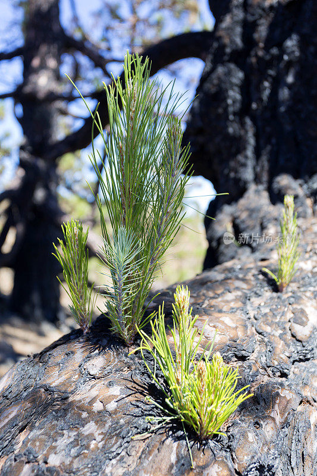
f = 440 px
Question: what is distance of the burnt tree branch at <157, 63> to the camera
Answer in feet. Answer in JSON.
Answer: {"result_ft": 6.5}

Question: Looking at this photo, what's the depth of the point at <310, 301>? Answer in feet. Answer in JSON.
Answer: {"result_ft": 3.3}

Question: Which one is deeper in the image, the point at <63, 348> or the point at <218, 80>? Answer in JSON.
Answer: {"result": "point at <218, 80>"}

Question: Find the depth of the point at <198, 132>. Answer in feet. Answer in JSON.
Answer: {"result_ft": 4.9}

